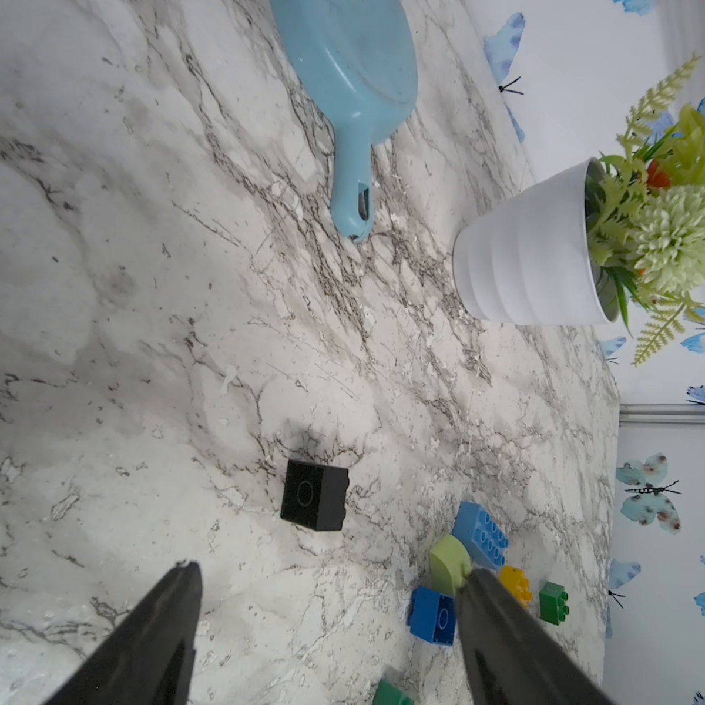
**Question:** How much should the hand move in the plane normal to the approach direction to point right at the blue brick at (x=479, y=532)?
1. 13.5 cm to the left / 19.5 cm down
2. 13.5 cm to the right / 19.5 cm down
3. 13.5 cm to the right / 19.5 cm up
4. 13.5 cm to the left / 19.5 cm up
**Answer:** 2

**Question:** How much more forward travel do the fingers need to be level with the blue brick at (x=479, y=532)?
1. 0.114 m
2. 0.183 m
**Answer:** 2

